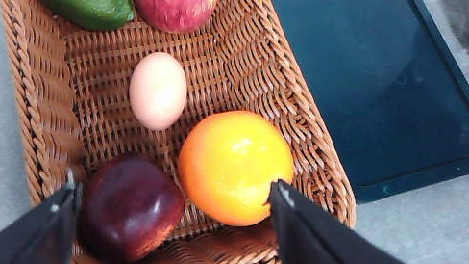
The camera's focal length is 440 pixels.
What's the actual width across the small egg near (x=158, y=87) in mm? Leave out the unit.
43
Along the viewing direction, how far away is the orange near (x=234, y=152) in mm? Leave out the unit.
280
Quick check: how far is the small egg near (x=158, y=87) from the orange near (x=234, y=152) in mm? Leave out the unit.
75
